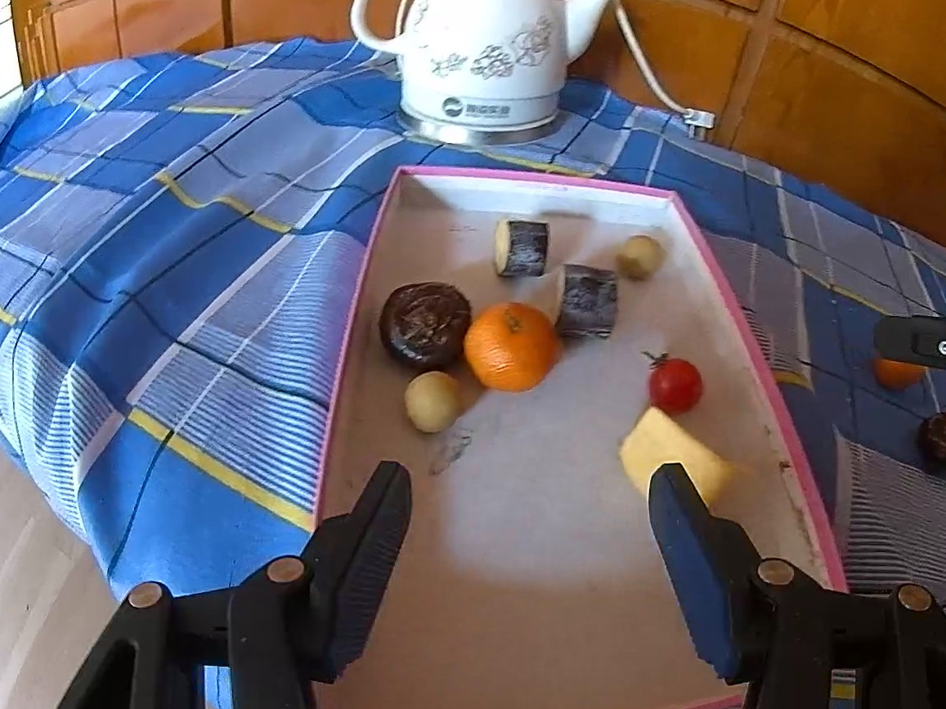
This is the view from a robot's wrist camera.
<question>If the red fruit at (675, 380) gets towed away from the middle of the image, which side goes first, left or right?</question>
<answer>right</answer>
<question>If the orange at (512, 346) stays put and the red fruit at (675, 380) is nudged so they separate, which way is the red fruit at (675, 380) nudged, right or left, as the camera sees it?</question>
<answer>right</answer>
